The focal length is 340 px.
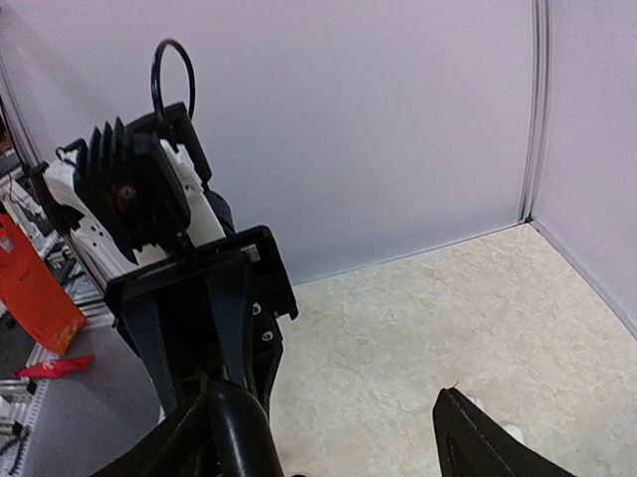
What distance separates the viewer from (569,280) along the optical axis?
1.782 feet

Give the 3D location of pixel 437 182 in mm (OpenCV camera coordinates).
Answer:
(243, -113, 669)

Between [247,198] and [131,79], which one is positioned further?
[247,198]

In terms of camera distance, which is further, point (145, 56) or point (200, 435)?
point (145, 56)

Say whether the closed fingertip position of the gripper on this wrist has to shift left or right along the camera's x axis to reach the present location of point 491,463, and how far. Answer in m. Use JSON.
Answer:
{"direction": "right", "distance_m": 0.036}

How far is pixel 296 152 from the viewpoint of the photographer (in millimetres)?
590

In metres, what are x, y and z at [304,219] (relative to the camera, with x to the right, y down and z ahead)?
(-0.031, -0.036, 0.670)

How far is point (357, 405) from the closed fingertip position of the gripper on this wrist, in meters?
0.414

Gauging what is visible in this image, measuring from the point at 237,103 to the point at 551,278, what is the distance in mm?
668

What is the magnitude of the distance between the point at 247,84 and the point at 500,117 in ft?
1.636

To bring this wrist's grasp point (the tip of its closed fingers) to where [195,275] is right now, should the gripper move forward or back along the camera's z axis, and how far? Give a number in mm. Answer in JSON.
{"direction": "forward", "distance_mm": 60}

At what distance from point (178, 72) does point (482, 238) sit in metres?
0.688

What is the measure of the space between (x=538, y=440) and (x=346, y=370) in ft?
1.037

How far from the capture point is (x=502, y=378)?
1.428 ft

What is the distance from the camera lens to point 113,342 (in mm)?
630

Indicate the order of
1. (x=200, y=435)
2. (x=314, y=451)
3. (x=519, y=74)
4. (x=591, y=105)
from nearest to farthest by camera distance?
(x=200, y=435), (x=314, y=451), (x=591, y=105), (x=519, y=74)

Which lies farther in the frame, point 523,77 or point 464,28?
point 523,77

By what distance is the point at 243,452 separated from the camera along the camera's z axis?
0.079 meters

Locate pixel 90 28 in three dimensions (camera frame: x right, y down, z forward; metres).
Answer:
(-0.378, -0.344, 0.395)

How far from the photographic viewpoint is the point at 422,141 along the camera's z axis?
61.2 centimetres

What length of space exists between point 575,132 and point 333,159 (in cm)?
48.8

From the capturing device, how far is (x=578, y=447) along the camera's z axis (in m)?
0.308

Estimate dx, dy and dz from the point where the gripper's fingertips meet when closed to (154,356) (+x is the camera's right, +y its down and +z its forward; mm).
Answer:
(-72, -2, 34)

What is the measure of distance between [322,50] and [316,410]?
56.3cm

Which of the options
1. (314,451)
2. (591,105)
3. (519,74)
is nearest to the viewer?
(314,451)

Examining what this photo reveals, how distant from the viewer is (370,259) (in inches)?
29.72

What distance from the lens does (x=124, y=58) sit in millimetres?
440
